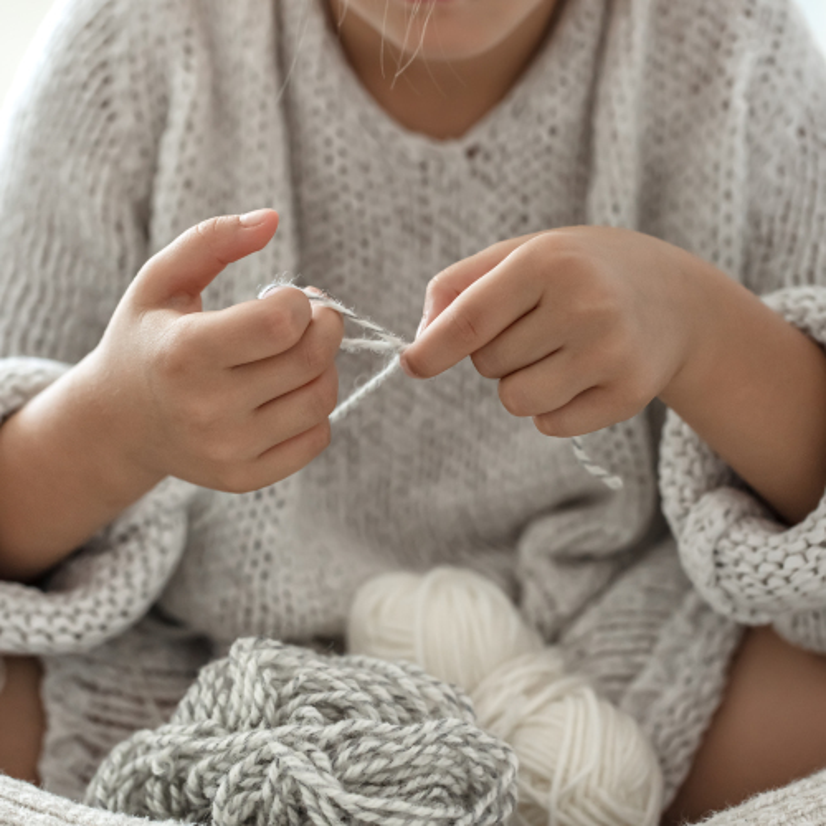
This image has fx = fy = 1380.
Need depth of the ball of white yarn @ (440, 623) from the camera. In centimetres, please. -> 49.6 cm.
